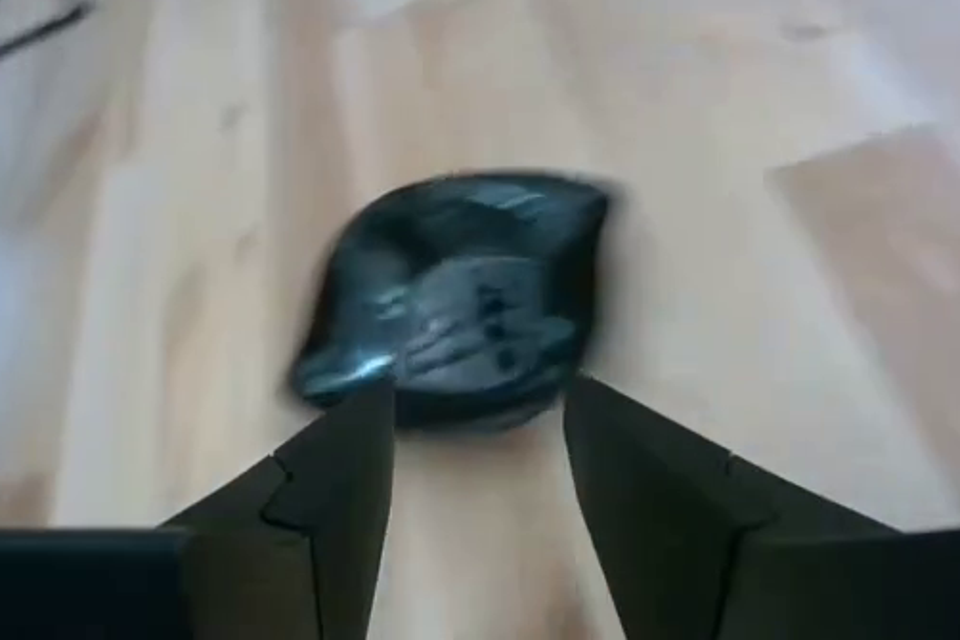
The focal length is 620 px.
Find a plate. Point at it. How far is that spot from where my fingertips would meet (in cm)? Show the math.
Where the fingertips would meet: at (484, 410), depth: about 11.0 cm
Plate: at (452, 297), depth: about 17.9 cm
Forward = object depth - fingertip depth = 17.9 - 11.0 = 6.9 cm
Right of the fingertips: about -0.3 cm
Down from the fingertips: about -2.1 cm
Distance = sqrt(forward^2 + right^2 + down^2) = sqrt(6.9^2 + (-0.3)^2 + (-2.1)^2) = 7.2 cm
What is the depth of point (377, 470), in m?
0.086
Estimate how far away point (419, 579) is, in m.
0.175
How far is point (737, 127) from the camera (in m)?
0.207
